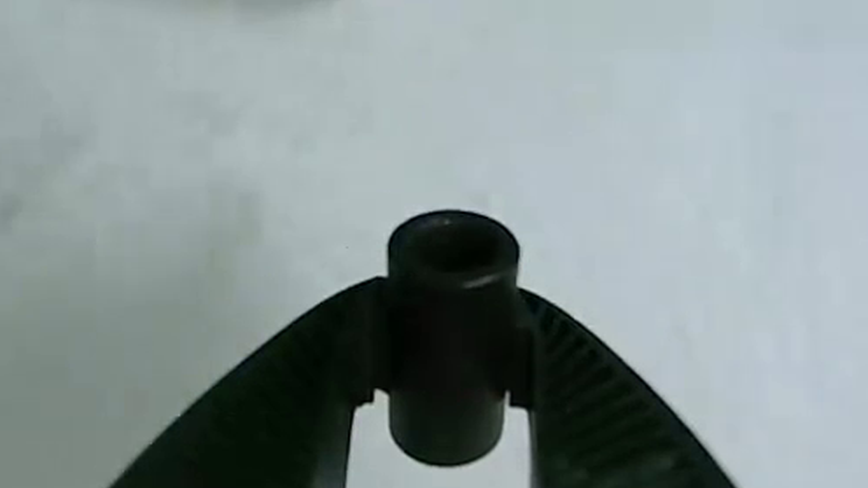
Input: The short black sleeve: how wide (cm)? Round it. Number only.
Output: 2
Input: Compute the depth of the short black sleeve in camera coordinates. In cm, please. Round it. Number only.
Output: 12
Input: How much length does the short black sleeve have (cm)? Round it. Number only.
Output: 4
